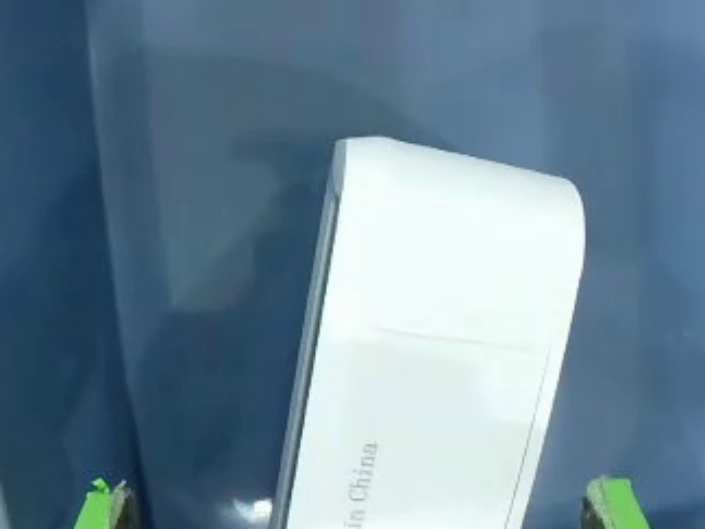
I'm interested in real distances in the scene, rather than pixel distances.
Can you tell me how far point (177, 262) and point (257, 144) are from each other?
40 mm

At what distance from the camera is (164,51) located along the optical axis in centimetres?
21.0

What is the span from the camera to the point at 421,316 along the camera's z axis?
14.7 cm

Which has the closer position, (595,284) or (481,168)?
(481,168)

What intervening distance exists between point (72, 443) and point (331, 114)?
0.364ft

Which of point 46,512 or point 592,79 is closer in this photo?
point 46,512

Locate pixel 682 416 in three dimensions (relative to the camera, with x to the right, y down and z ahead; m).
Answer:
(0.106, 0.048, 0.234)

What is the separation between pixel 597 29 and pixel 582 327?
8.8cm

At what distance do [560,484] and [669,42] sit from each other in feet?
0.459

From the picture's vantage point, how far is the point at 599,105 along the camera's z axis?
220 mm

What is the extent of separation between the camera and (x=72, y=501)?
0.544 ft

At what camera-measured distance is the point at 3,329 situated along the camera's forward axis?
0.141 m

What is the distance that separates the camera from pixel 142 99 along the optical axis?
211 mm

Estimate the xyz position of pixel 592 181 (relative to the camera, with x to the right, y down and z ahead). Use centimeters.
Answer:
(7.0, -2.4, 22.3)

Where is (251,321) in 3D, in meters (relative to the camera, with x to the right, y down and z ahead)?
(-0.029, 0.016, 0.222)

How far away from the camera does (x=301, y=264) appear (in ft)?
0.726

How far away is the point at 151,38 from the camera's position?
209mm

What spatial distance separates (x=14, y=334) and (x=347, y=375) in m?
0.066

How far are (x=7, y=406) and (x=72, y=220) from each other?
0.061 m

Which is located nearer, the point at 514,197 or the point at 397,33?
the point at 514,197

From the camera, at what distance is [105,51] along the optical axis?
208 millimetres
